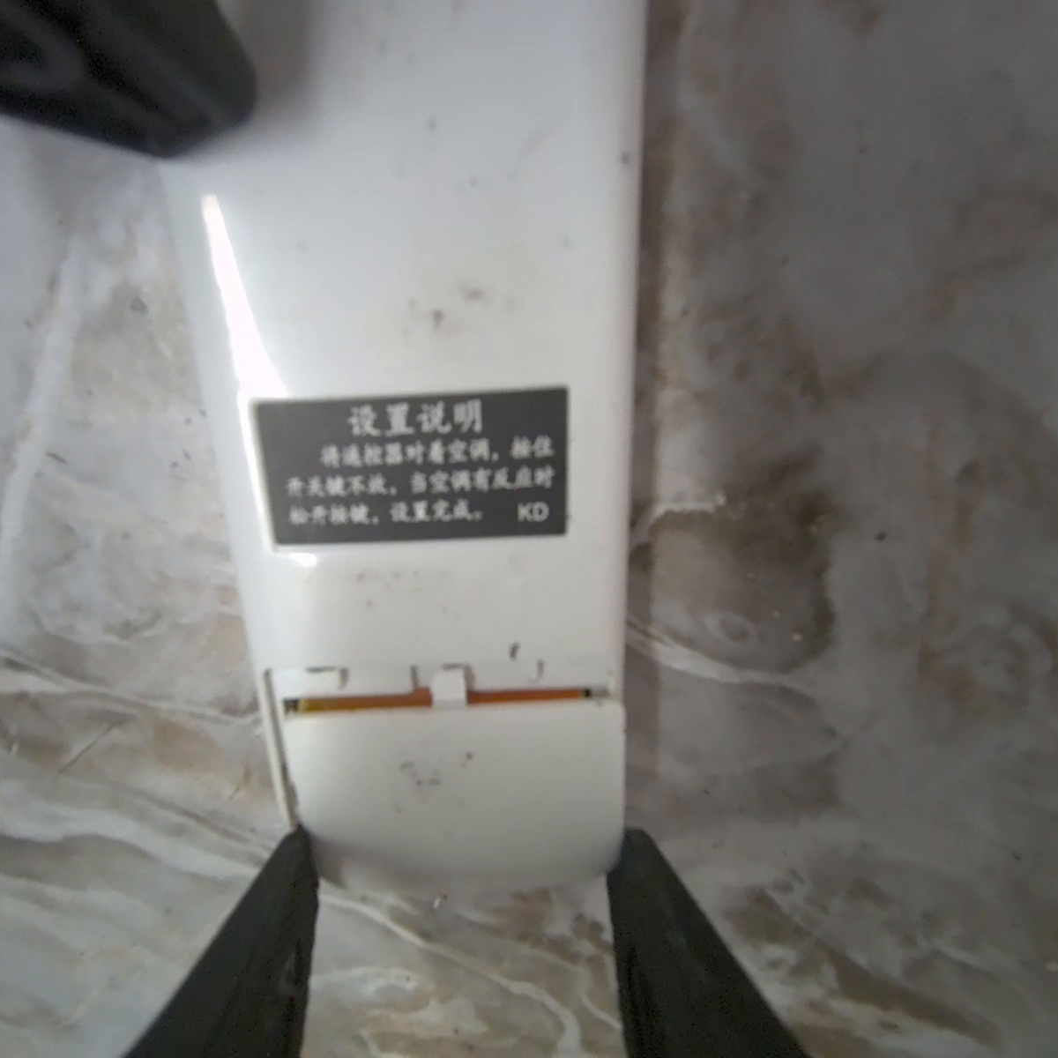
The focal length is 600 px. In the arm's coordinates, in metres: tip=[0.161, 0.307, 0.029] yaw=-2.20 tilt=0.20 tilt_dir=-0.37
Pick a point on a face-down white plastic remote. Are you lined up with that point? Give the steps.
Face-down white plastic remote: pixel (428, 274)
Going straight down, the gripper lands at: (458, 864)
Offset right in the picture ≈ -0.002 m
Offset up in the picture ≈ 0.081 m
Picture right, in the arm's axes = (cos(yaw), sin(yaw)) = (cos(-2.20), sin(-2.20)) = (-0.589, -0.808)
Picture up, in the arm's axes = (-sin(yaw), cos(yaw)) = (0.808, -0.589)
Move = offset right · picture right + offset up · picture up = -0.002 · (-0.589, -0.808) + 0.081 · (0.808, -0.589) = (0.067, -0.046) m
New position = tip + move = (0.161, 0.307) + (0.067, -0.046) = (0.228, 0.261) m
Distance to move = √(0.067² + (-0.046)²) = 0.081 m
Lined up (within 0.02 m)? 0.081 ≥ 0.02, so no
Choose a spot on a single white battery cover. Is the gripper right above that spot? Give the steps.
Single white battery cover: pixel (458, 770)
Going straight down, the gripper lands at: (458, 864)
Offset right in the picture ≈ 0.000 m
Offset up in the picture ≈ 0.020 m
Picture right, in the arm's axes = (cos(yaw), sin(yaw)) = (cos(-2.20), sin(-2.20)) = (-0.589, -0.808)
Picture up, in the arm's axes = (-sin(yaw), cos(yaw)) = (0.808, -0.589)
Move = offset right · picture right + offset up · picture up = 0.000 · (-0.589, -0.808) + 0.020 · (0.808, -0.589) = (0.016, -0.012) m
New position = tip + move = (0.161, 0.307) + (0.016, -0.012) = (0.177, 0.295) m
Distance to move = √(0.016² + (-0.012)²) = 0.02000 m
Lined up (within 0.02 m)? 0.02000 ≥ 0.02, so no
